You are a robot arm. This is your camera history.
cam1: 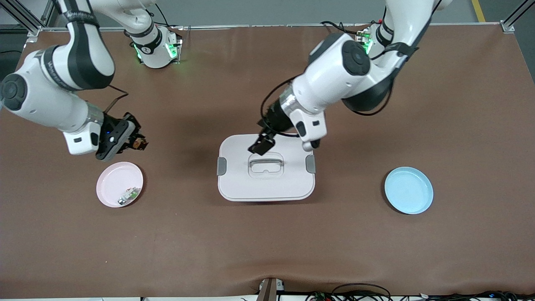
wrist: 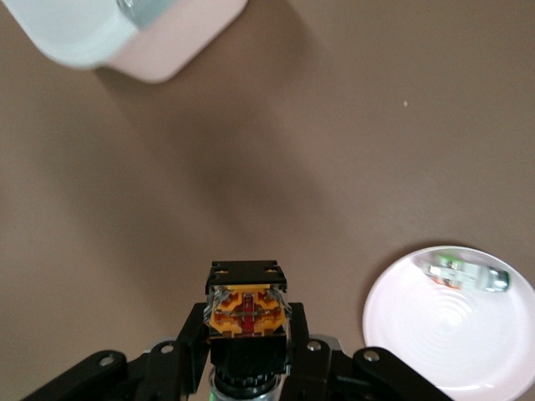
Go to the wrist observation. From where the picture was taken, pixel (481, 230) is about 36.1 cm away.
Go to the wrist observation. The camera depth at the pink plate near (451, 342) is 36.6 cm.
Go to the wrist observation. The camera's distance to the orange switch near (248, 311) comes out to 14.0 cm.
